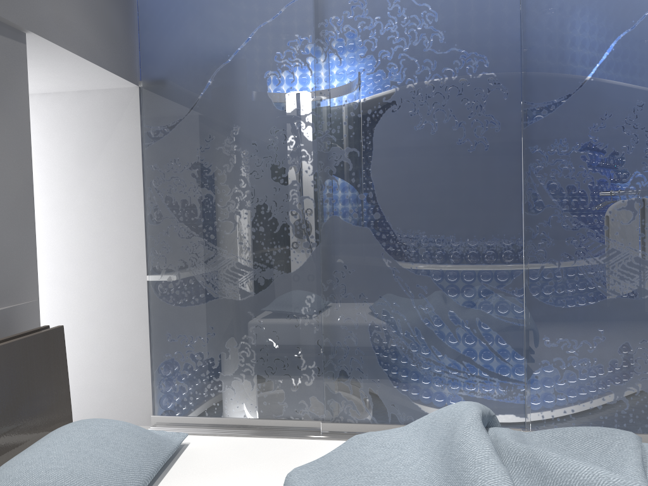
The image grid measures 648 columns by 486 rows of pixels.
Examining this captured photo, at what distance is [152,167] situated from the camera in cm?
324

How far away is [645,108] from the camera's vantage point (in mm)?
2767

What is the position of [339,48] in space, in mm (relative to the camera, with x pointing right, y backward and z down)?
(83, -3012, -1044)

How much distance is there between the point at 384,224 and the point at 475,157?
586 mm

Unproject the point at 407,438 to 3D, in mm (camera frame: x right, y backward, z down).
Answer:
(280, -1872, 653)

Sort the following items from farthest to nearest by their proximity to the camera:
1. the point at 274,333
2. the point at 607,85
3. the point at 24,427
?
the point at 274,333 → the point at 607,85 → the point at 24,427

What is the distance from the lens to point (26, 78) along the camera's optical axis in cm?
230

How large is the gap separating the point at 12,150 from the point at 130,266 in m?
1.21

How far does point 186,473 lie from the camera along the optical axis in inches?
68.7

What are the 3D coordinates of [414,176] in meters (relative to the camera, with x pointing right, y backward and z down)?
(0.48, -2.98, -0.35)

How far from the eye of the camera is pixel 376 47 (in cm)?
298

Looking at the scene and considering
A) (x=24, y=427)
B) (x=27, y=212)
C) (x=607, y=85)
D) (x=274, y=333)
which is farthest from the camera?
(x=274, y=333)

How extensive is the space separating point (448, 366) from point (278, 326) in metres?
0.96

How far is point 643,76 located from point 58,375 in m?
2.96

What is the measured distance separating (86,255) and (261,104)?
4.55 ft

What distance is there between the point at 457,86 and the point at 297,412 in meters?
1.98

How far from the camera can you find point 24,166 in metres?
2.28

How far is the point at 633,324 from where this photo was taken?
282 centimetres

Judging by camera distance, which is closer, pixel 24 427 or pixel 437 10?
pixel 24 427

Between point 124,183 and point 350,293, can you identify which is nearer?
point 350,293

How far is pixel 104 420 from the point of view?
181cm

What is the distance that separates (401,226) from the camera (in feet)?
9.86

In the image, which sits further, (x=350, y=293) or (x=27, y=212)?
(x=350, y=293)
